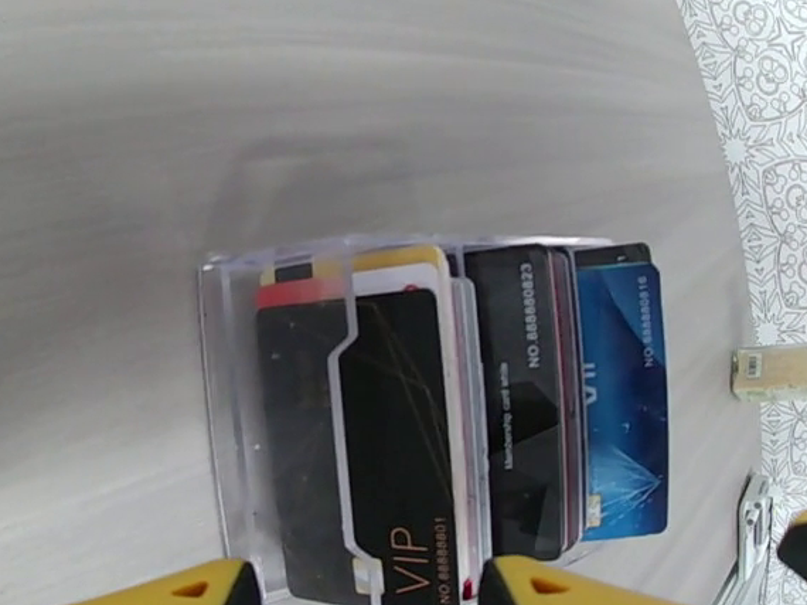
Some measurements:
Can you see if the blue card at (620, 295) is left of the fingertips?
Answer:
no
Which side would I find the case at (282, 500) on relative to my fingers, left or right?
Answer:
Looks like left.
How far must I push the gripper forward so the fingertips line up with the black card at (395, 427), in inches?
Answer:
Around 2.1 inches to go.
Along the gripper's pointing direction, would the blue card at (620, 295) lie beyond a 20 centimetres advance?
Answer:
no
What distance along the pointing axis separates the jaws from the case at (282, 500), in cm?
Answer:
6.0 centimetres along the approach axis.
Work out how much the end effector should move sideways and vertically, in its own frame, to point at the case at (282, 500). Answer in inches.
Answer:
Go 0.8 inches left and 1.4 inches down.
